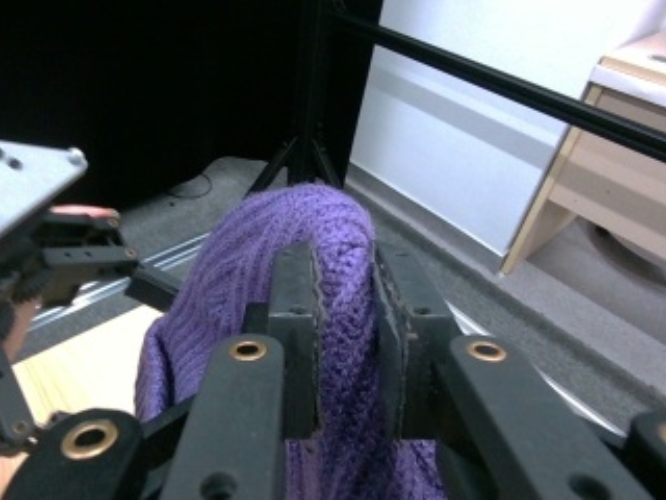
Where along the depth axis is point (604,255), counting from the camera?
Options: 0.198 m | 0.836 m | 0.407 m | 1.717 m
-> 1.717 m
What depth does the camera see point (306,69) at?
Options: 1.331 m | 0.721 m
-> 1.331 m
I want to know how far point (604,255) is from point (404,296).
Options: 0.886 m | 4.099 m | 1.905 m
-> 1.905 m
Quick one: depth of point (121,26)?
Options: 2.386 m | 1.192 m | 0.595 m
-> 1.192 m
